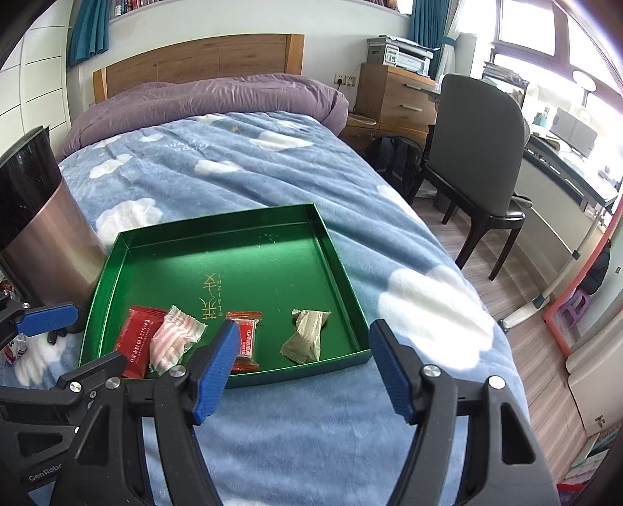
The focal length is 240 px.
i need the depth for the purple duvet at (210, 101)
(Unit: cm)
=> 84.0
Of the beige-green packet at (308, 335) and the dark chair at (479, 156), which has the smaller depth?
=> beige-green packet
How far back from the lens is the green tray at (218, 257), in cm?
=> 29.4
